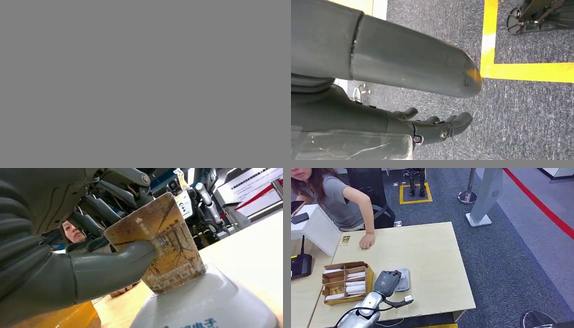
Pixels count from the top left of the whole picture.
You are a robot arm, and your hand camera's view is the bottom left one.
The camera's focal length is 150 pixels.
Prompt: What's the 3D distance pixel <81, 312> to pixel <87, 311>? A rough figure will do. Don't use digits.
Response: twelve millimetres

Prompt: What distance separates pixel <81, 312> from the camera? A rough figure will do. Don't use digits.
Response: two hundred fifteen millimetres

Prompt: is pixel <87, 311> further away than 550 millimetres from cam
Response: no

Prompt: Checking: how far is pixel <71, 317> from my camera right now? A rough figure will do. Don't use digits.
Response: two hundred millimetres

